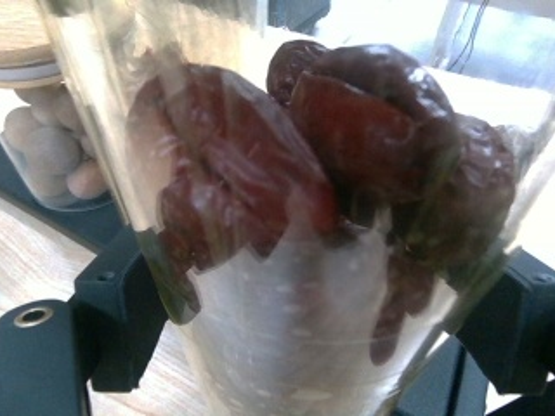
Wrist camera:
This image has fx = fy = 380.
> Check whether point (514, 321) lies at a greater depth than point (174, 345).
No.
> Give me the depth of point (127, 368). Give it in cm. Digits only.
7.2
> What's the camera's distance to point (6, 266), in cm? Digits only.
20.9
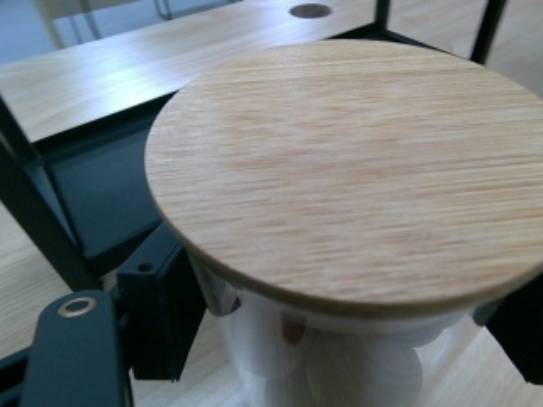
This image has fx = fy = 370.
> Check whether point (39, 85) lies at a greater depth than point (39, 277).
Yes.
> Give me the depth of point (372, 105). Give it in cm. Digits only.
6.5
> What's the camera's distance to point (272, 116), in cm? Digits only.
6.4
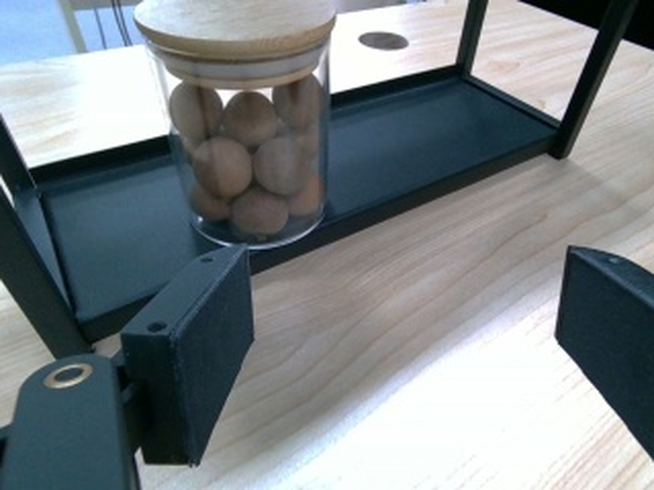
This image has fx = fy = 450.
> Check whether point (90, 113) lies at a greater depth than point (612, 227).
Yes.
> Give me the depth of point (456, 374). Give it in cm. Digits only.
18.1
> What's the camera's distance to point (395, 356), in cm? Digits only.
18.8
